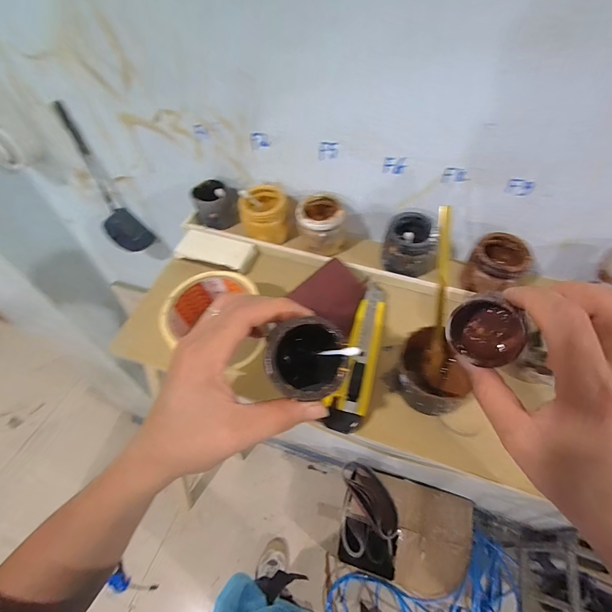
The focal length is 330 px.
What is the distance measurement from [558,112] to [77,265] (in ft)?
2.953

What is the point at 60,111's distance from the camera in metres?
0.443

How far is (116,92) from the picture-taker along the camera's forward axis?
1.315 ft

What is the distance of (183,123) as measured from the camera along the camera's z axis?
1.300 feet

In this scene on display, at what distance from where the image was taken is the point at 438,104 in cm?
29.5

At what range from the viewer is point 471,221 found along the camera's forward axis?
36.7cm

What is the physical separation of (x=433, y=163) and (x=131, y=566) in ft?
5.432

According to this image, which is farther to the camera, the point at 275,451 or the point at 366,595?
the point at 275,451

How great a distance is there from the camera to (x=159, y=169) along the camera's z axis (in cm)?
47.8

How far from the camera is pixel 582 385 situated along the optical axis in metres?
0.162

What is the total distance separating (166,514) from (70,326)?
2.939 ft

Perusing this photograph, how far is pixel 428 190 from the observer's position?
0.354 m

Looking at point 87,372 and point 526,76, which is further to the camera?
point 87,372

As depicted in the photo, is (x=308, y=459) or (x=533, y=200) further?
(x=308, y=459)

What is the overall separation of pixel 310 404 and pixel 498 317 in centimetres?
15.1

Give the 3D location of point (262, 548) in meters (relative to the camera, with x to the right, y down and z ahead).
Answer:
(-0.163, 0.914, 1.242)

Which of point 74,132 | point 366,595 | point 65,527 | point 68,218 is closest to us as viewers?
point 65,527

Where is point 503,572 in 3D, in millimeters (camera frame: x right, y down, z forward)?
(719, 970, 1172)

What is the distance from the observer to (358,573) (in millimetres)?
1206

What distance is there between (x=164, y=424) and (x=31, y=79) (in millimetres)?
491

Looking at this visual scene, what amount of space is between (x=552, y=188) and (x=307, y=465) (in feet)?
4.579

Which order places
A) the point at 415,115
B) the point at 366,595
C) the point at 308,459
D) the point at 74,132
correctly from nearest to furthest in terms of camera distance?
the point at 415,115, the point at 74,132, the point at 366,595, the point at 308,459

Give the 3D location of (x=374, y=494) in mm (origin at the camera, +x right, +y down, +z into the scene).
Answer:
(234, 645, 1115)
